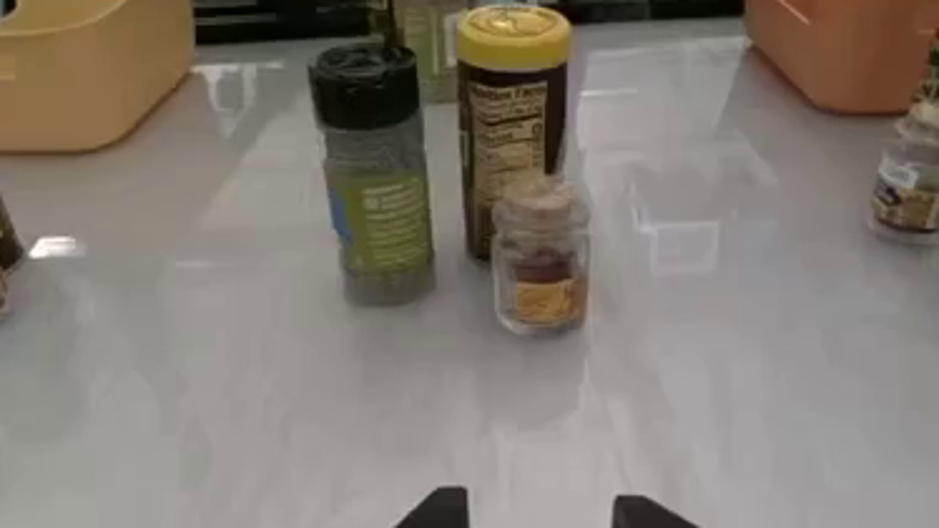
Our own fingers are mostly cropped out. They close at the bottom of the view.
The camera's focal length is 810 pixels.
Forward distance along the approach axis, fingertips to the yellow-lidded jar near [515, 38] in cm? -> roughly 27.3 cm
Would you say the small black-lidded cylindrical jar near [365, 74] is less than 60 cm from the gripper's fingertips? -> yes
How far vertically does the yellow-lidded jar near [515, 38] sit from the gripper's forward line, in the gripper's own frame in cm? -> up: 7.2 cm
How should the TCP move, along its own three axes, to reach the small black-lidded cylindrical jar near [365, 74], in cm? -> left: 5.3 cm, up: 5.8 cm, forward: 24.9 cm
